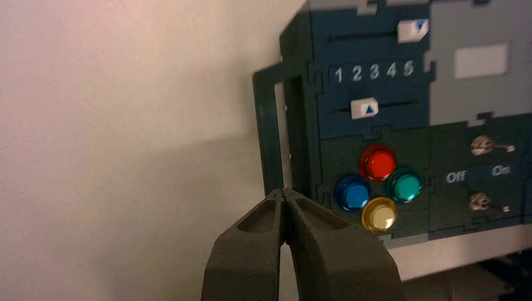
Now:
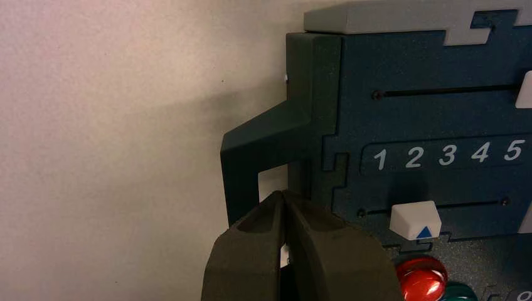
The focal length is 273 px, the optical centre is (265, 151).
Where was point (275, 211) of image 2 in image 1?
on the gripper
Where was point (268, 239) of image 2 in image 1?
on the gripper
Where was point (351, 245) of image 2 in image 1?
on the gripper
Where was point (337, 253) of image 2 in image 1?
on the gripper
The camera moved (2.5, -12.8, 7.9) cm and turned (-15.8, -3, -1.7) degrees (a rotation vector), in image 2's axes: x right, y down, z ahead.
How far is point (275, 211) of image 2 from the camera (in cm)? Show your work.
In image 1: it moves with the camera, so can't triangulate
Estimated depth ≈ 10.8 cm
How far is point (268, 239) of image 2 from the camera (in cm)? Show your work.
In image 1: it moves with the camera, so can't triangulate
Estimated depth ≈ 8.3 cm
